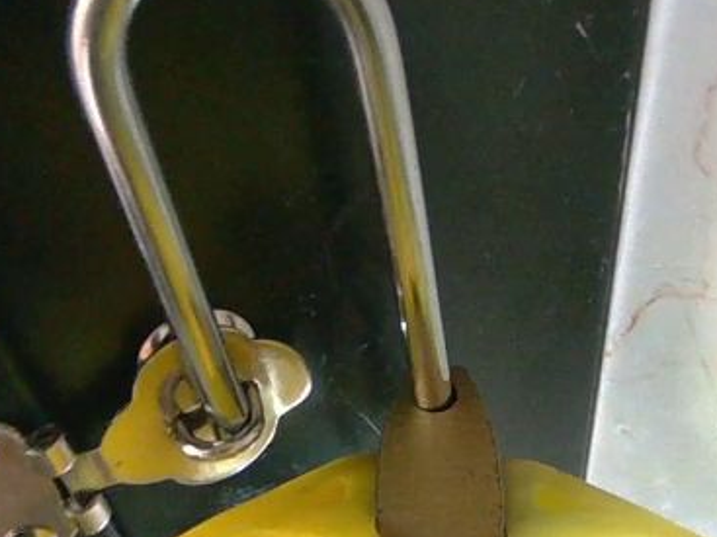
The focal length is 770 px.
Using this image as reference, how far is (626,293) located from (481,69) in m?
0.04

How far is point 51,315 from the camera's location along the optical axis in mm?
75

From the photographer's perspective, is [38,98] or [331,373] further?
[331,373]

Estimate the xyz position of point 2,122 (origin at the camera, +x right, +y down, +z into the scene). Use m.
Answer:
(-0.028, -0.012, 0.064)

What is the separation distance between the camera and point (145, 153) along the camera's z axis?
63 mm

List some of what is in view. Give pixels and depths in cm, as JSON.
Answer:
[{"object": "hasp", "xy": [202, 411], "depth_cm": 8.1}, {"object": "brass padlock", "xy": [442, 461], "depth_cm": 7.8}]

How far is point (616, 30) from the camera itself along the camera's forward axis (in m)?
0.08

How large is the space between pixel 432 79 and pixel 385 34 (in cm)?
1.5

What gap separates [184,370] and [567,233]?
0.05 m

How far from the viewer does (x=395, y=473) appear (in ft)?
0.26

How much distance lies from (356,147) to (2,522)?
0.165 ft

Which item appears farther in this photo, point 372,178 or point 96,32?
point 372,178

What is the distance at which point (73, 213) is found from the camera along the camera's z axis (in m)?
0.07

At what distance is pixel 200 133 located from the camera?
7.1 centimetres

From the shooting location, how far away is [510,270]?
96mm

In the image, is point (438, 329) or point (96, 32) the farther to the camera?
point (438, 329)

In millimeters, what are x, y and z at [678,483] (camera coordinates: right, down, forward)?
(46, 31, 107)

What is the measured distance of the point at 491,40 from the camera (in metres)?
0.07
